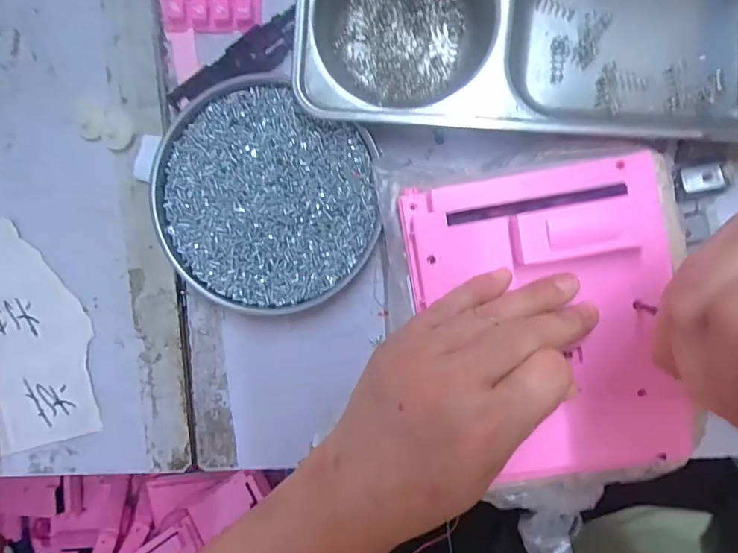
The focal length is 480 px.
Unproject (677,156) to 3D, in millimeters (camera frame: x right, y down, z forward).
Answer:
(177, -69, 276)

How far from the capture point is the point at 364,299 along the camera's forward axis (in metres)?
0.307

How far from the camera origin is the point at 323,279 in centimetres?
29.4

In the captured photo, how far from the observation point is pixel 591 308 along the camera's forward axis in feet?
0.761

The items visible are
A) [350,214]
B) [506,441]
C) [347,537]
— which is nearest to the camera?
[506,441]

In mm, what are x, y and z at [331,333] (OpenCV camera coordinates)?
(-25, 37, 315)

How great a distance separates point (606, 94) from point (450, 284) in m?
0.155

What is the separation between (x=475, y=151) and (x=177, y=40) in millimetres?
198

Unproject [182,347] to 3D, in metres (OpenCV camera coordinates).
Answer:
(-0.120, 0.046, 0.310)

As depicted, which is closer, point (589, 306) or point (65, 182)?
point (589, 306)

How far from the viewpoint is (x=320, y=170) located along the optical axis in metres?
0.289

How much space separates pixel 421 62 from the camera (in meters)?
0.291

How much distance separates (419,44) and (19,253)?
0.287m

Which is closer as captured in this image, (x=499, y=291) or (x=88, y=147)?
(x=499, y=291)

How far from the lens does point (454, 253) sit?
0.793 ft

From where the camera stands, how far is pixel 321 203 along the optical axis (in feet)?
0.953

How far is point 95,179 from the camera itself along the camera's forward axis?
0.992 feet

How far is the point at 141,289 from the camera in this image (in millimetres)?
307

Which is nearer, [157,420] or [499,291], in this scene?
[499,291]

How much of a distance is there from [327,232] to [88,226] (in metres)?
0.153

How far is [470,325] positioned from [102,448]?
0.259 metres

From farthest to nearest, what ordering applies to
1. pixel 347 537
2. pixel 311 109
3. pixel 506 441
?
pixel 311 109, pixel 347 537, pixel 506 441

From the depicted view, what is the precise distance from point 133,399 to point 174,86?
0.201m
